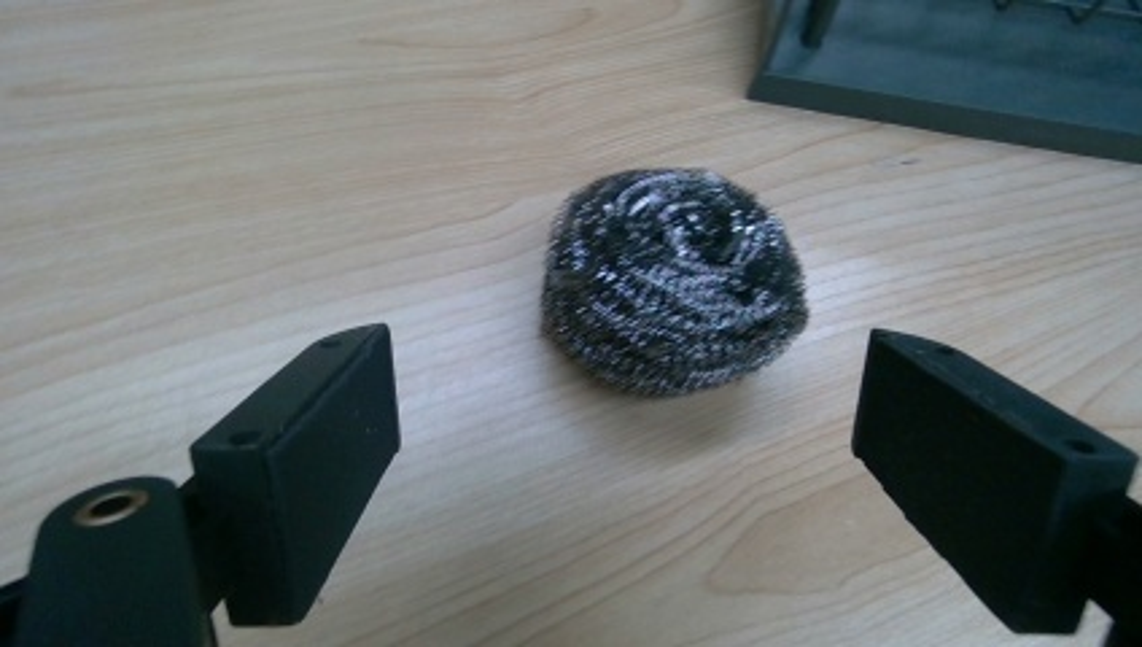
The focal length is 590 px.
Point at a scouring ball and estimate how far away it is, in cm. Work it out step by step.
Position in the image: (674, 281)
Edges: (545, 281), (801, 281)
Span in pixels = 801 − 545 = 256 px
True span ≈ 6.6 cm
Distance = focal length × true span / span in pixels = 590 × 6.6 / 256 = 15.2 cm
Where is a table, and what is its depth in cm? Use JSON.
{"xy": [270, 173], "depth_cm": 19.5}
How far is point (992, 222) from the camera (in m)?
0.217
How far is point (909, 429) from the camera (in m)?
0.088
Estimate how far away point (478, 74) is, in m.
0.228
